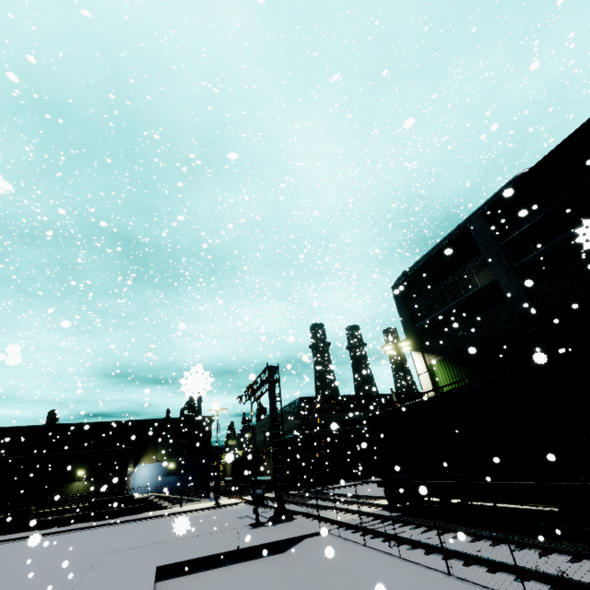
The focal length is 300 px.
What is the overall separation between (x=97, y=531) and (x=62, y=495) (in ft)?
35.1

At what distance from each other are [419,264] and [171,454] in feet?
139

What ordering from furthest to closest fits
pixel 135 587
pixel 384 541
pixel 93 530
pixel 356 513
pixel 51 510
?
1. pixel 51 510
2. pixel 93 530
3. pixel 356 513
4. pixel 384 541
5. pixel 135 587

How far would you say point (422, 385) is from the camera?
69.2ft

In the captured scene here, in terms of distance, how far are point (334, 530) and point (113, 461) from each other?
101ft

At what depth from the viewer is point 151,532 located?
67.3 ft

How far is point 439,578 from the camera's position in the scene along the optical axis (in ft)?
24.9

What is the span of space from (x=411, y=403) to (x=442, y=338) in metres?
6.81

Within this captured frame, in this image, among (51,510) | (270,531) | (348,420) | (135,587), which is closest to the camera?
(135,587)

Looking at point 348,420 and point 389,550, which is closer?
point 389,550

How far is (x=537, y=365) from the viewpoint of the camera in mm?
10062

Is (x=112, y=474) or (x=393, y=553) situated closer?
(x=393, y=553)

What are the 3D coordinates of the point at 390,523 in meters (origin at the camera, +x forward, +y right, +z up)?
(13.55, 4.38, -10.48)

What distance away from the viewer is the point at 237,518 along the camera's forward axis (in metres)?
22.0

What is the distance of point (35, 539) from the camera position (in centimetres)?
408

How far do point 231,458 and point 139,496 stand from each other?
40.4 meters

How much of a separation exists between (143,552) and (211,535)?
3.10 metres

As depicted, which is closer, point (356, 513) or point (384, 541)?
point (384, 541)

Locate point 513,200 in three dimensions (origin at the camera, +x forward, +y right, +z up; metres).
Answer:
(16.42, 12.19, 5.26)

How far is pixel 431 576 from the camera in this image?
25.5ft

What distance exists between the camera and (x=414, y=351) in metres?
22.1

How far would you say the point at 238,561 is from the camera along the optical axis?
40.4 feet

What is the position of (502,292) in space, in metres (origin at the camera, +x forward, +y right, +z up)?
(16.55, 11.66, 0.13)
